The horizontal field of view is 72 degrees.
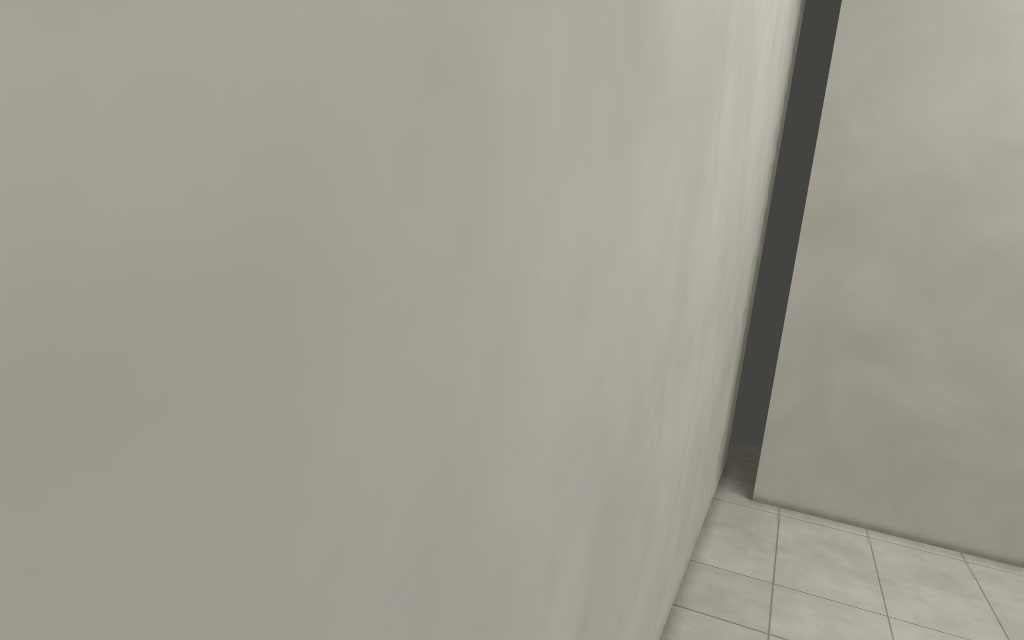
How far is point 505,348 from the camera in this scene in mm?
447

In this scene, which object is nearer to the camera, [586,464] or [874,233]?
[586,464]

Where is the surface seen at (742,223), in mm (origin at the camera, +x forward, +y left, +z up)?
(1894, -617, 258)

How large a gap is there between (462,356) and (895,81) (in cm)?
257.4

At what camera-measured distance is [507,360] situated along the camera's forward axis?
0.454 metres

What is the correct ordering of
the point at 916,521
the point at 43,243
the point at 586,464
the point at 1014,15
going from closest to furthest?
the point at 43,243 < the point at 586,464 < the point at 1014,15 < the point at 916,521

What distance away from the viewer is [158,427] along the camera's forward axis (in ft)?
0.672

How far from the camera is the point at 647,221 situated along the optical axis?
0.777 m

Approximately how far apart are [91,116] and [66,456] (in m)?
0.085

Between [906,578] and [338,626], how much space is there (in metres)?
2.381

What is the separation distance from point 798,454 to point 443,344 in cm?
257.0

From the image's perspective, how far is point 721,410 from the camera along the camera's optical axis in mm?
2345

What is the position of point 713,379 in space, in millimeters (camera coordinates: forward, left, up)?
(1870, -533, -157)

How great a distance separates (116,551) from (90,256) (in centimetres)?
8.4

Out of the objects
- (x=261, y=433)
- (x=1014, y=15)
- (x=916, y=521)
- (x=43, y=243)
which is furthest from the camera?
(x=916, y=521)

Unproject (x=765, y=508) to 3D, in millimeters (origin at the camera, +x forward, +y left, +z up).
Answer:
(2648, -948, -705)

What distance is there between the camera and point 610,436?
30.94 inches

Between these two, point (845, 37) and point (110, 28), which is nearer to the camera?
point (110, 28)

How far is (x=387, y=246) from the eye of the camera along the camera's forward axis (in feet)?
0.988

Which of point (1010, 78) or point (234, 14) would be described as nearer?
point (234, 14)

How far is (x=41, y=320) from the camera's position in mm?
168

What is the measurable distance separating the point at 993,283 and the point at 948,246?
18.3 centimetres

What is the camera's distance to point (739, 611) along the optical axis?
73.44 inches
